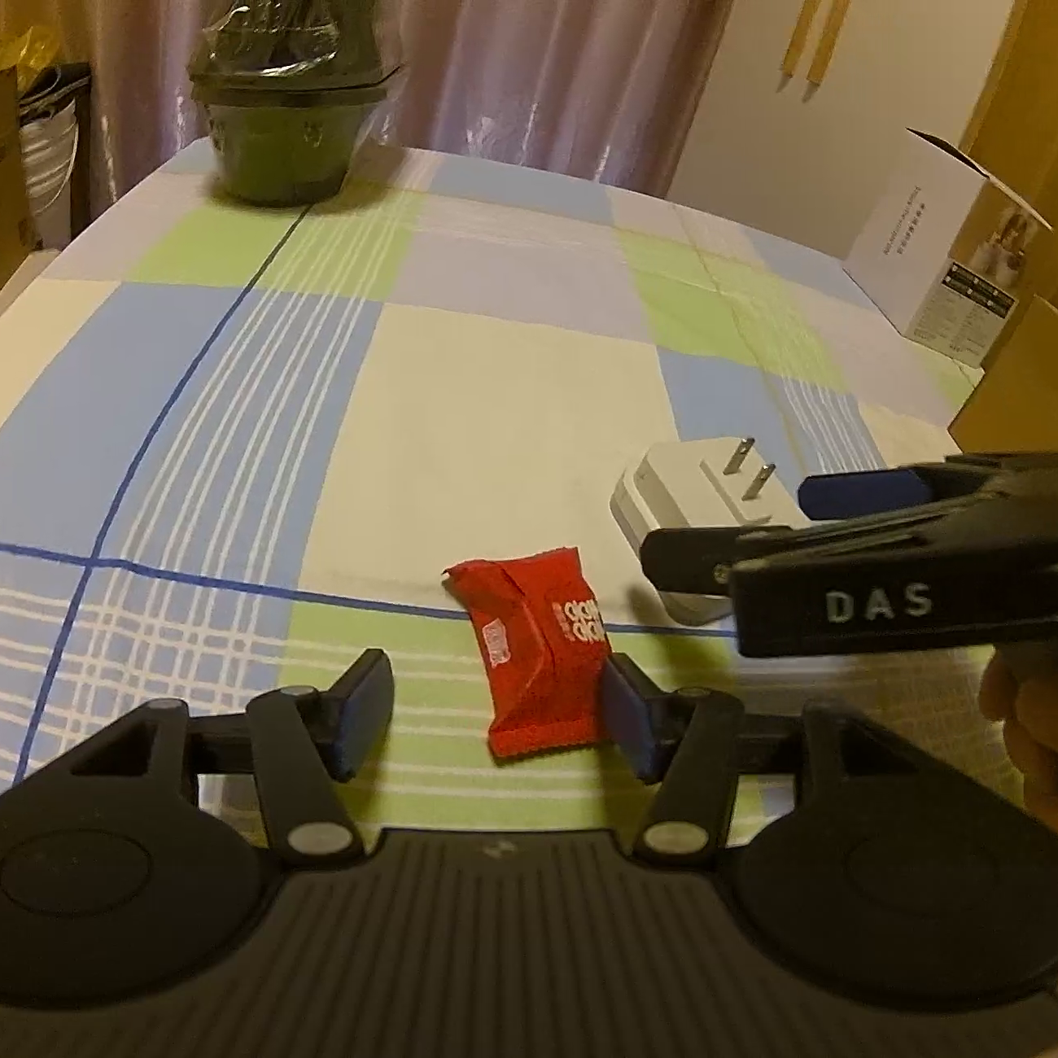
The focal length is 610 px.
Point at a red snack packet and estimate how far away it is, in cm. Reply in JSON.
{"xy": [535, 611], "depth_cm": 16.2}
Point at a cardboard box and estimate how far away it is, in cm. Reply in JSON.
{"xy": [942, 251], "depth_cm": 38.5}
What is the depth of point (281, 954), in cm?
4.2
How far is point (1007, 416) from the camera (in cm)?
29.6
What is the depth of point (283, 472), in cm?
20.5
